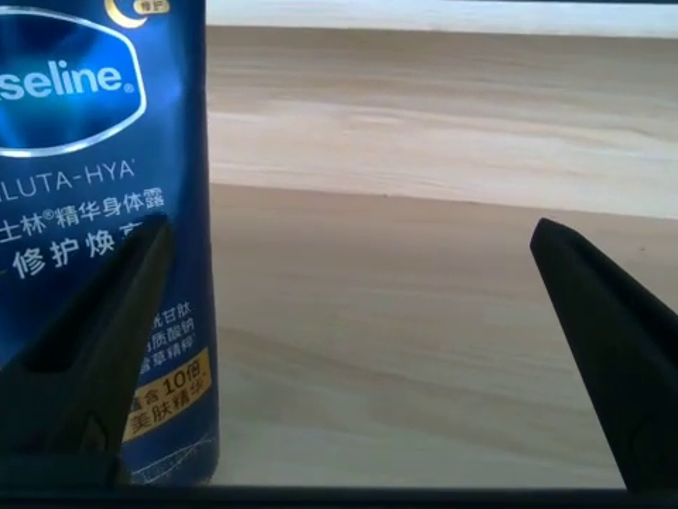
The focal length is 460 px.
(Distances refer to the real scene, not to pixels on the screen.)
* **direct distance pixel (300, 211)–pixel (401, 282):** 4.4 inches
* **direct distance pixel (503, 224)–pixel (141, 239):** 12.1 inches
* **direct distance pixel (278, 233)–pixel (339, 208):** 2.4 inches
